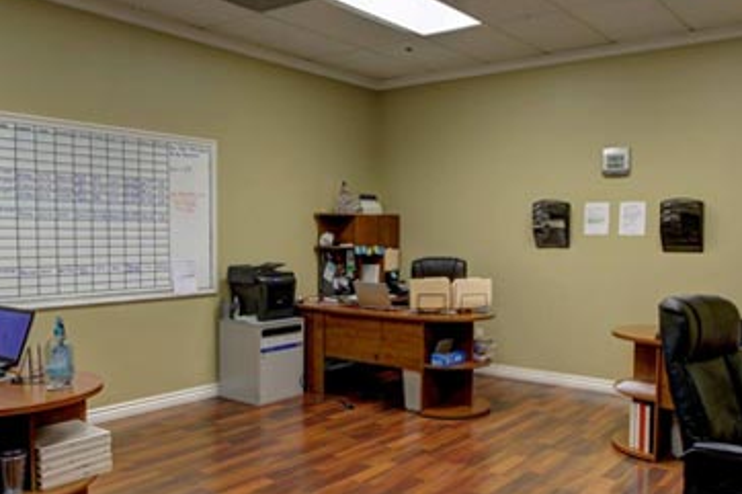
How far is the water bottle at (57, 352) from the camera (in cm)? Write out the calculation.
Edges: (59, 316), (59, 387)
True size: about 28.8 cm
Size in the image = 387 - 316 = 71 px
Focal length: about 700 px
Depth = focal length * true size / size in the image = 700 * 28.8 / 71 = 283.9 cm
